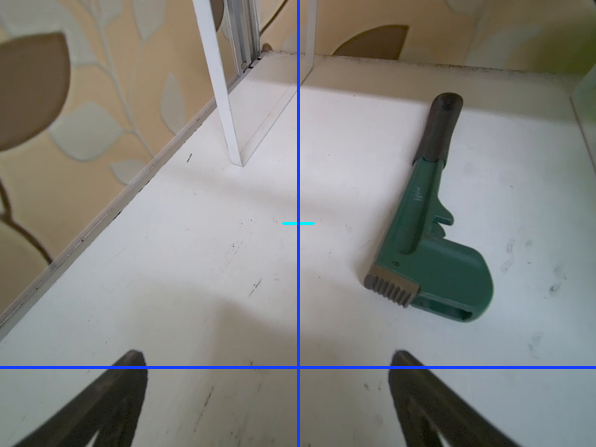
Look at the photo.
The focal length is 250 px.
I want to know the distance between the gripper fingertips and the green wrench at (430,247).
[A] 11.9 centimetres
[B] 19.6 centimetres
[A]
